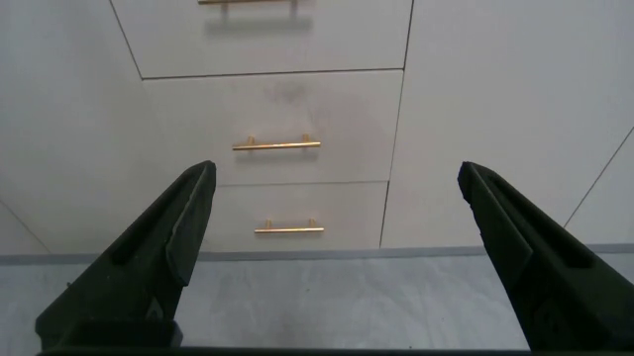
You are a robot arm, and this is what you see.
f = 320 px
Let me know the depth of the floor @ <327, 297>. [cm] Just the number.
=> 72.3
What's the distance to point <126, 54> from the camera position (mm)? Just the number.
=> 449
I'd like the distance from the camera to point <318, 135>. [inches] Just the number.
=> 21.6
